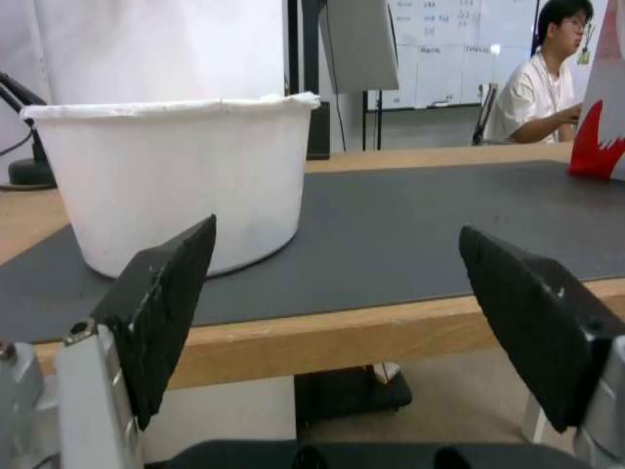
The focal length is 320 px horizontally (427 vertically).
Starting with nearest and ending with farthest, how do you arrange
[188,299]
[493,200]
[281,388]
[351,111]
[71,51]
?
[188,299] → [493,200] → [71,51] → [281,388] → [351,111]

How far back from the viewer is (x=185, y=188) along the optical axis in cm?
21.6

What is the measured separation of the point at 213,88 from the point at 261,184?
2.021 ft

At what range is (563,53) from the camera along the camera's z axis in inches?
74.36

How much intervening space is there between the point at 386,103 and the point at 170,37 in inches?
92.87

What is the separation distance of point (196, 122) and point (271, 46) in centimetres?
64.2

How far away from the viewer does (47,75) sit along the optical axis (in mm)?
701

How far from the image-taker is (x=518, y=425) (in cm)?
114.4

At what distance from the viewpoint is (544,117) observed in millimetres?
1781

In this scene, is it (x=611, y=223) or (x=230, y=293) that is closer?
(x=230, y=293)

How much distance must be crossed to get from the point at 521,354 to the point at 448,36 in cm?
319.4

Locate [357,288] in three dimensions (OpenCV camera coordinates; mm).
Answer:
(36, 30, 243)

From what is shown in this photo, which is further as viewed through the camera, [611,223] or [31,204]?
[31,204]

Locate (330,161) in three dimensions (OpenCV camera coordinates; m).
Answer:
(0.043, -0.126, 0.707)

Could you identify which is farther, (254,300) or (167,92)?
(167,92)

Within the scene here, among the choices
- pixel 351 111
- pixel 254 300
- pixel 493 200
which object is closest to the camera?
pixel 254 300

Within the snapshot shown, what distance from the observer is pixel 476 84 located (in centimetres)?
288.5

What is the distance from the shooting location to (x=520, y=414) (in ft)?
3.873

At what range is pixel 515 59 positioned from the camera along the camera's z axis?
9.473ft

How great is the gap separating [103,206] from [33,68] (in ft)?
2.295

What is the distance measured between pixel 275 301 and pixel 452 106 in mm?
3131

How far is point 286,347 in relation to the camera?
210 mm

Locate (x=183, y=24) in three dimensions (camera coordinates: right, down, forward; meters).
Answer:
(-0.297, -0.371, 0.735)
